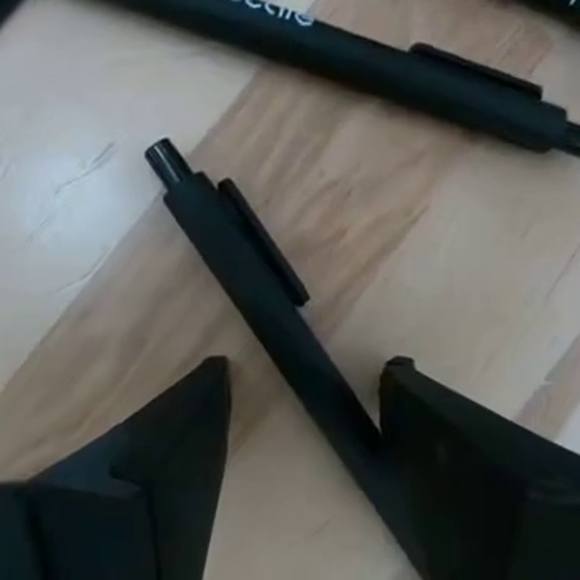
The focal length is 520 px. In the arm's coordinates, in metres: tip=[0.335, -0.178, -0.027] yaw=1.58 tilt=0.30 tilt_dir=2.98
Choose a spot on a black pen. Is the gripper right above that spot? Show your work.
Black pen: at (250, 279)
Spot straight below the gripper: (304, 386)
Offset right in the image ≈ -0.012 m
Offset up in the image ≈ 0.023 m
Image right, in the arm's axes = (cos(yaw), sin(yaw)) = (cos(1.58), sin(1.58)) = (-0.009, 1.000)
Image up, in the arm's axes = (-sin(yaw), cos(yaw)) = (-1.000, -0.009)
Move = offset right × image right + offset up × image up = -0.012 × (-0.009, 1.000) + 0.023 × (-1.000, -0.009) = (-0.023, -0.012) m
Target = tip + move = (0.335, -0.178) + (-0.023, -0.012) = (0.312, -0.190) m
Distance to move = √((-0.023)² + (-0.012)²) = 0.026 m
Lined up (within 0.02 m)? 0.026 ≥ 0.02, so no
